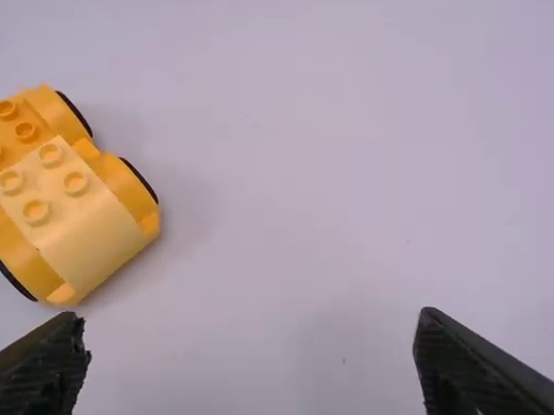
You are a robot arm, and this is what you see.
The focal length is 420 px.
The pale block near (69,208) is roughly 1.2 inches across.
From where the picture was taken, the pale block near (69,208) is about 5.9 inches away.
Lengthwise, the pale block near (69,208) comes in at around 2.1 inches.
